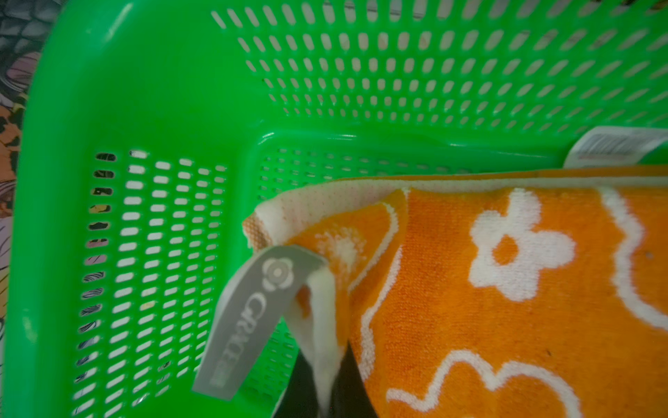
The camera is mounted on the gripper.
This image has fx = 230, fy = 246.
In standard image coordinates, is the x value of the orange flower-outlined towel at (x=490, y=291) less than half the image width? no
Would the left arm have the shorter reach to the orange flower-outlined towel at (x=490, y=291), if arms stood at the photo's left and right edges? no
